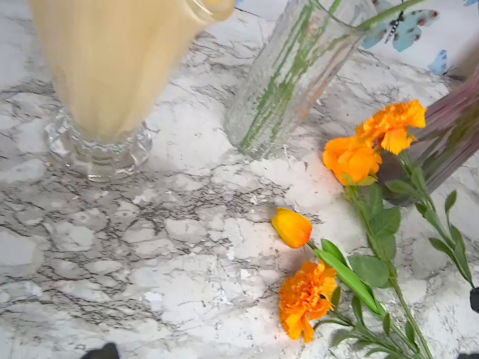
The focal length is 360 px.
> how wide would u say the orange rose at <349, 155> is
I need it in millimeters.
56 millimeters.
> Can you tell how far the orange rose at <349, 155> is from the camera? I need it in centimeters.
43.2 centimeters.
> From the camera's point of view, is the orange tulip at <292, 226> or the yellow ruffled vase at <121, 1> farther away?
The orange tulip.
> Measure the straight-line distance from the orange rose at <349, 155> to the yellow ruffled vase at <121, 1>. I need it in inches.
12.3 inches.
